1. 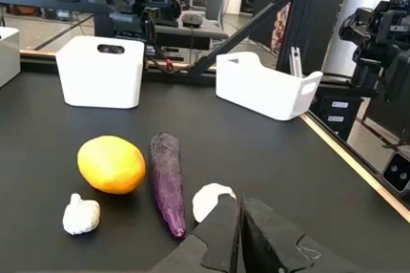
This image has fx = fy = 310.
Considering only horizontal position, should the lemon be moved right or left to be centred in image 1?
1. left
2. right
2.
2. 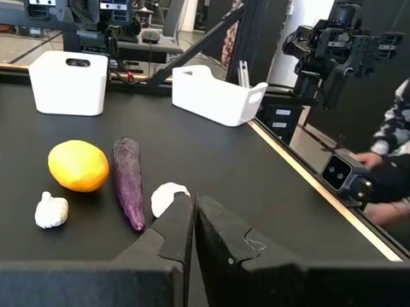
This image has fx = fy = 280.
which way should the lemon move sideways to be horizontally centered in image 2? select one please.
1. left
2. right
2.
